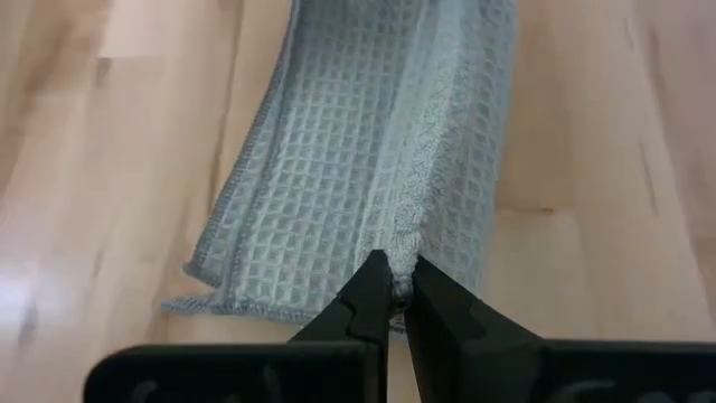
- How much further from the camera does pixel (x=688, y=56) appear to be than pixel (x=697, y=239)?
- 26 mm.
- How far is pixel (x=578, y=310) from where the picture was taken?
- 152 mm.
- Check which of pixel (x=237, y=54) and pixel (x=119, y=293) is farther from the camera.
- Pixel (x=237, y=54).
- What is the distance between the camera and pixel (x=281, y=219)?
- 170 mm.
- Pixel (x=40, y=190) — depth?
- 192 mm.
